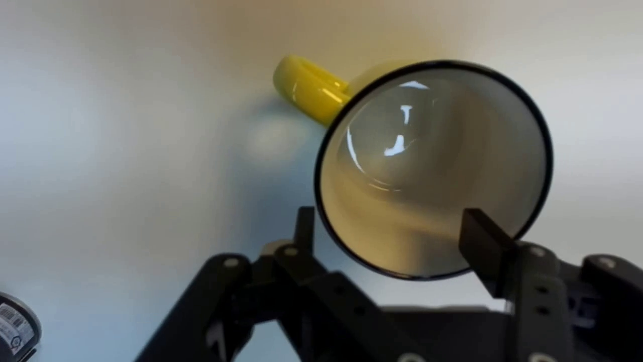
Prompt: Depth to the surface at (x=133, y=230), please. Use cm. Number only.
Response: 26.8

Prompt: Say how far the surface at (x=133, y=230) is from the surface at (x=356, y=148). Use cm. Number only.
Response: 17.2

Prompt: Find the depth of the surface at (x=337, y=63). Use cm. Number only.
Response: 21.5

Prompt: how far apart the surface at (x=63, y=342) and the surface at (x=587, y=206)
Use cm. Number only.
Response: 42.7

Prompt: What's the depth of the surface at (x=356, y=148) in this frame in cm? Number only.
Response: 23.2

